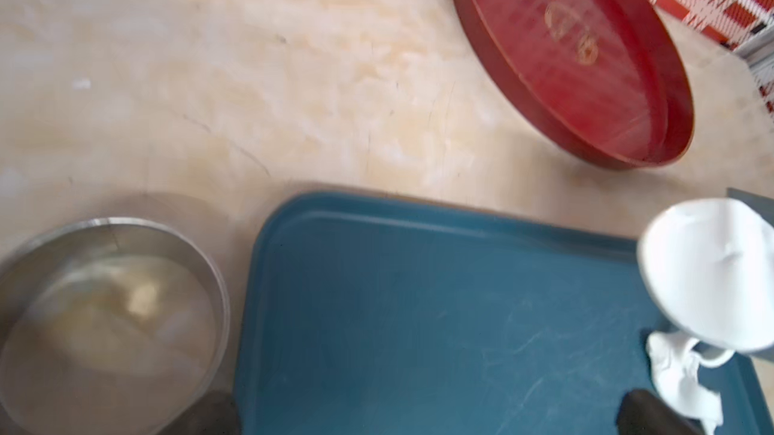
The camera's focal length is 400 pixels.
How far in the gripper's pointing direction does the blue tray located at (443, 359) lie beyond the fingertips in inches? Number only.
3.3

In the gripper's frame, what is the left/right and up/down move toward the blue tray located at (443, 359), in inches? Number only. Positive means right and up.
[+0.4, -3.1]

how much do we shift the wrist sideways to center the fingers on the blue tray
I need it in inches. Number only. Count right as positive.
+0.4

